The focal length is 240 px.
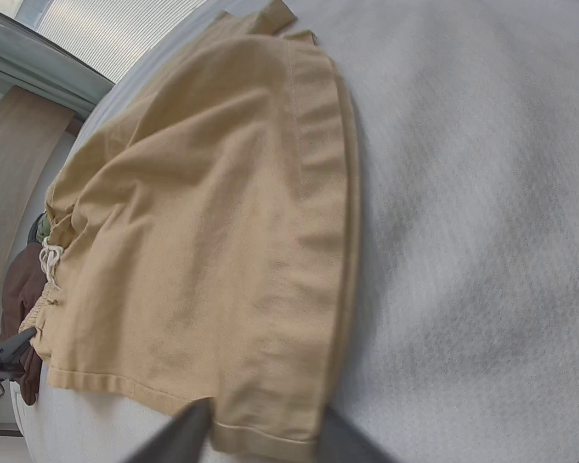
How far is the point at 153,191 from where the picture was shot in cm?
15.5

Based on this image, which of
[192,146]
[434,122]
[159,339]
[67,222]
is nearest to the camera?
[434,122]

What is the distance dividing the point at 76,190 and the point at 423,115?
1.141 ft

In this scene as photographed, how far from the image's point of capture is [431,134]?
0.269 feet

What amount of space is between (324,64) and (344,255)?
9.3 cm

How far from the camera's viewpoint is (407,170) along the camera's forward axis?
0.08 m

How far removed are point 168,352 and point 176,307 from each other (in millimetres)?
24

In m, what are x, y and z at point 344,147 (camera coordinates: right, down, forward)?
(0.022, -0.033, 0.093)

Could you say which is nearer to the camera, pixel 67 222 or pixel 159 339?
pixel 159 339

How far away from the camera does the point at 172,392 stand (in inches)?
3.55

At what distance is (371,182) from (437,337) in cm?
5.6

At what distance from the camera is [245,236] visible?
10.7 cm

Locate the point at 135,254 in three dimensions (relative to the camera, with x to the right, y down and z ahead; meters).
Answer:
(-0.106, 0.013, 0.144)

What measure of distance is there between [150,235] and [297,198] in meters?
0.11

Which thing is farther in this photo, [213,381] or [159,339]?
[159,339]

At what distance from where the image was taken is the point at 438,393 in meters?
0.05

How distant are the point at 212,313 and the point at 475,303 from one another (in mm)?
99

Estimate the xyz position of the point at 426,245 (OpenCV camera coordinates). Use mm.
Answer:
(42, 3, 70)

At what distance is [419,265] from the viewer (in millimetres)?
69

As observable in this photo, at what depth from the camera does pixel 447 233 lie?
68 millimetres

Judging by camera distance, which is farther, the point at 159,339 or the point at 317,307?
the point at 159,339

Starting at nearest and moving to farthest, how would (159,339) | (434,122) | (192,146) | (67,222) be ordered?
1. (434,122)
2. (159,339)
3. (192,146)
4. (67,222)

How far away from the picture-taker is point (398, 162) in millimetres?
85
